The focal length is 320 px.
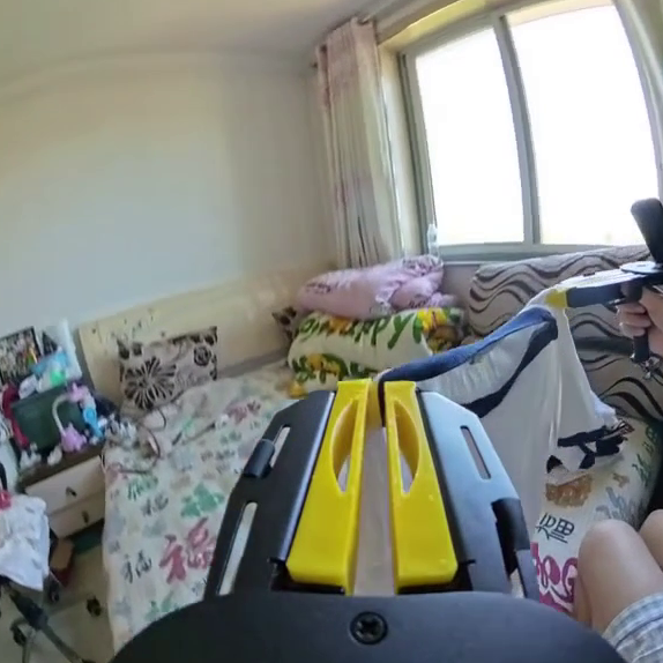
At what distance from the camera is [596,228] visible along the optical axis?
50.23 inches

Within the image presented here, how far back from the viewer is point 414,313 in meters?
1.519

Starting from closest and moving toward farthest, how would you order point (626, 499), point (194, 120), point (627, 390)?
point (626, 499), point (627, 390), point (194, 120)

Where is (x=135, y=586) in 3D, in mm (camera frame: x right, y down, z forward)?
(-601, 691, 657)

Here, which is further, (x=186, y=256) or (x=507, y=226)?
(x=186, y=256)

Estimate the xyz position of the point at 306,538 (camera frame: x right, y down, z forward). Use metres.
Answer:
(-0.007, 0.045, 0.063)

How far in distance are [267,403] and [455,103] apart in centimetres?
214.6

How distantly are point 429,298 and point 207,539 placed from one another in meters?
1.423

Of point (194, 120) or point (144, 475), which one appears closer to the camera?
point (144, 475)

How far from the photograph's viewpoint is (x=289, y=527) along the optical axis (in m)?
0.065

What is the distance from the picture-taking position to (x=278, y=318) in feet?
7.696

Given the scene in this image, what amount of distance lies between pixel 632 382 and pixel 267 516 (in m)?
1.406

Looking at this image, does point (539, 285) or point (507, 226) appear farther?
point (507, 226)

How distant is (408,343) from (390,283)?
1.186 feet

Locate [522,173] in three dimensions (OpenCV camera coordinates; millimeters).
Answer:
(1011, -910, 1487)

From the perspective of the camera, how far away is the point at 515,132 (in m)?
1.430

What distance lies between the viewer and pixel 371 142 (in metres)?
1.960

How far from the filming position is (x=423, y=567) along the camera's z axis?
0.053m

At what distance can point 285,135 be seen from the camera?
2411mm

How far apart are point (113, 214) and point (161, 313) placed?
769 millimetres

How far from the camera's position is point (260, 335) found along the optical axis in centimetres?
233.2

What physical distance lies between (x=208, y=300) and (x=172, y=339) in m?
0.390

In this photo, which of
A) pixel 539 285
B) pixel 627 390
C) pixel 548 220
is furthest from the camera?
pixel 548 220
